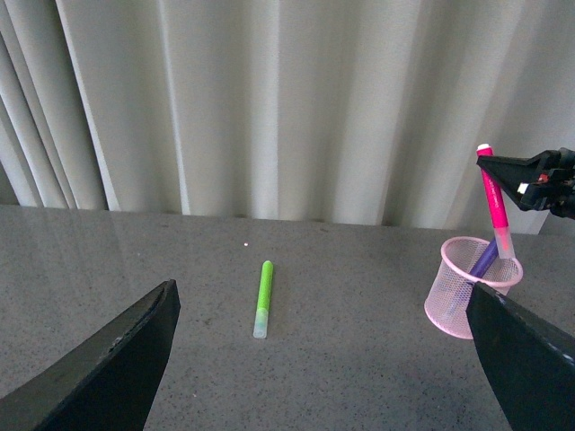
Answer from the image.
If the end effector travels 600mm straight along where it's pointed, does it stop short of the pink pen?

No.

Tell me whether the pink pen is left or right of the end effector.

right

